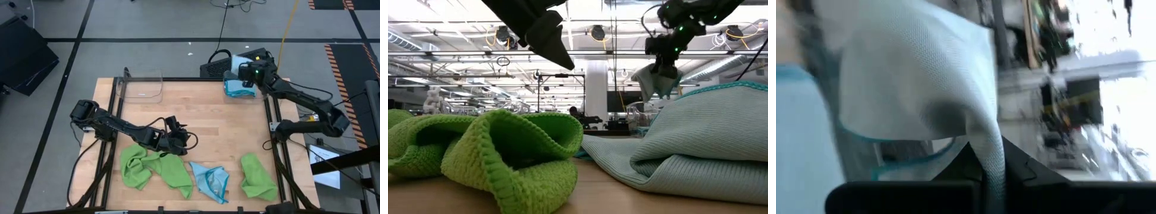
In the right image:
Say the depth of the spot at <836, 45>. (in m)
0.242m

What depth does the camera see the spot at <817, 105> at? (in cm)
20.7cm

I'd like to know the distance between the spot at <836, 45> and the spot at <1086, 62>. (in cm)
316.2cm

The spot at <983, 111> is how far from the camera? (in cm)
8.2cm

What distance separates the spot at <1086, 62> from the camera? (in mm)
2722mm

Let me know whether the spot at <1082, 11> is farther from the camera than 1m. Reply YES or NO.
YES

